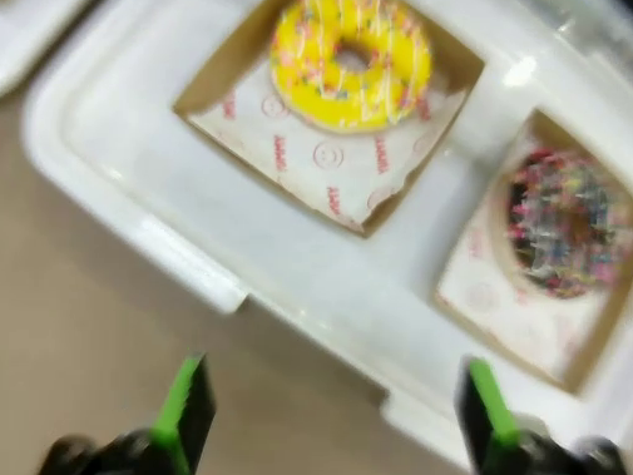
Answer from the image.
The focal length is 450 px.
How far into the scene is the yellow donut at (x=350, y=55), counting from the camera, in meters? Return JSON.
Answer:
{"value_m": 0.254}
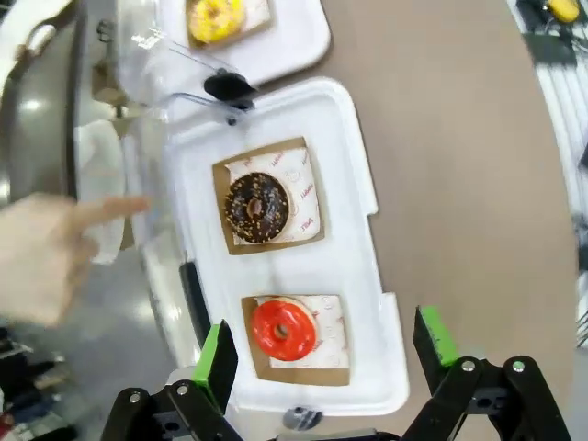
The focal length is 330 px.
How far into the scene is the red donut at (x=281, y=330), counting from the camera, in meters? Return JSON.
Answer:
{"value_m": 0.440}
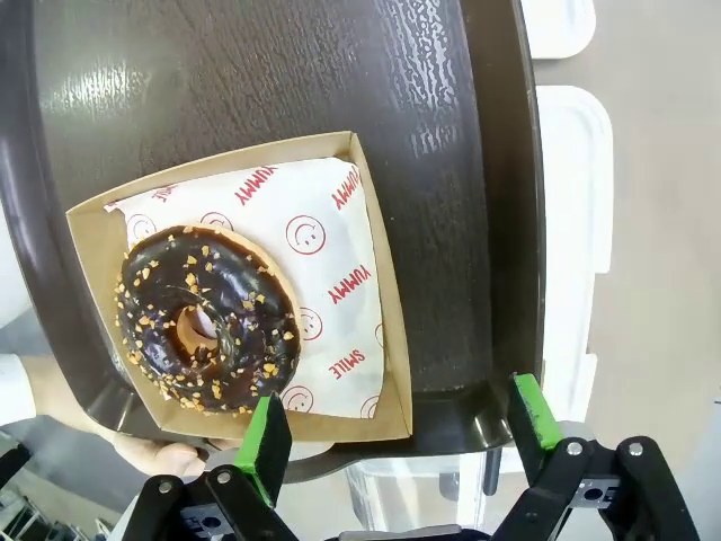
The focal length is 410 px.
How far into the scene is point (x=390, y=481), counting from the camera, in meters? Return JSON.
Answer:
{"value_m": 0.507}
